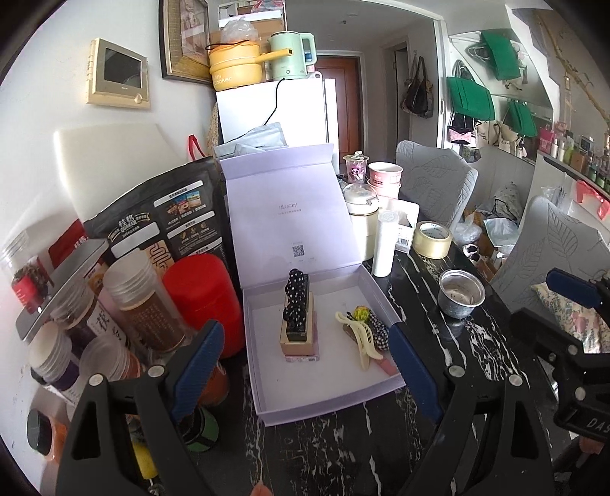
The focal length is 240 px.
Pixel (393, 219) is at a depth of 41.0 cm.
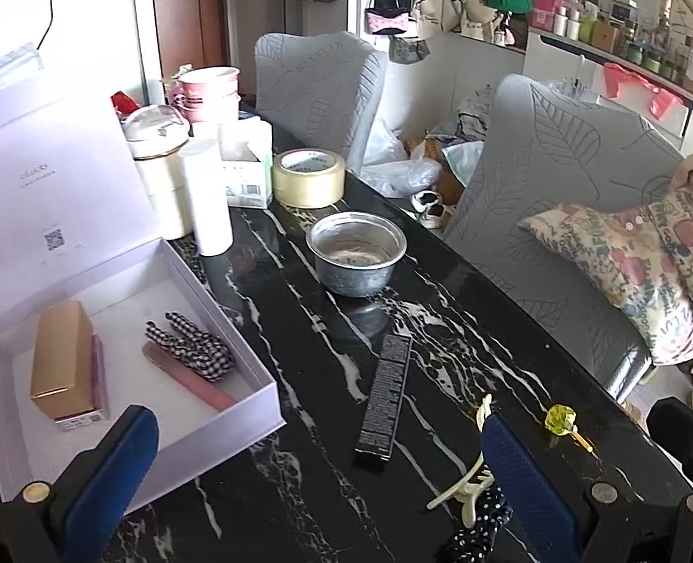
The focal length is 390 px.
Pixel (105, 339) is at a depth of 33.3 cm.
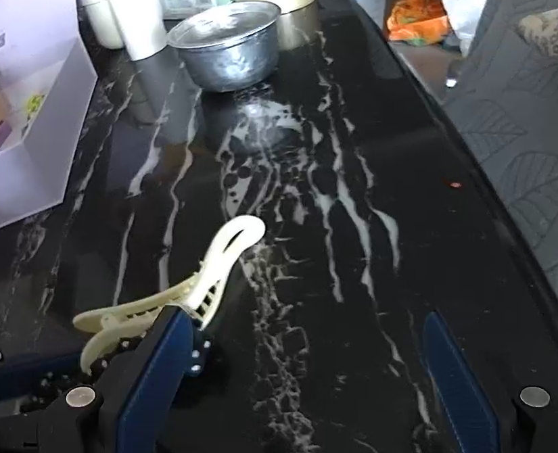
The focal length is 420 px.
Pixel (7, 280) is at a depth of 24.2 cm.
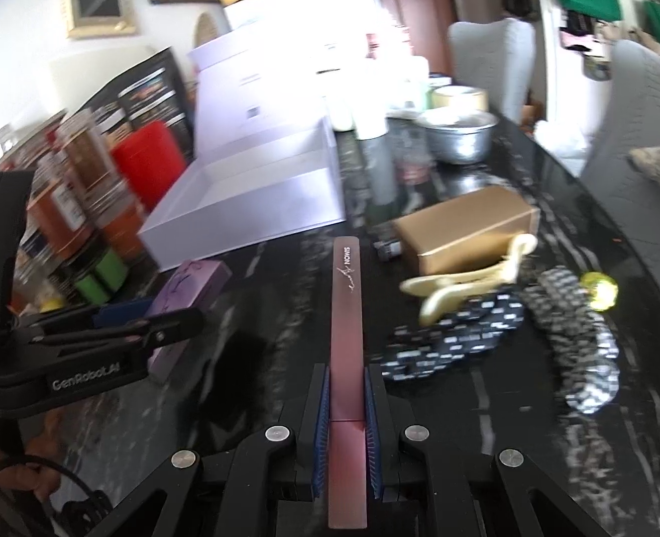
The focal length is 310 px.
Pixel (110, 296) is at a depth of 32.4 cm.
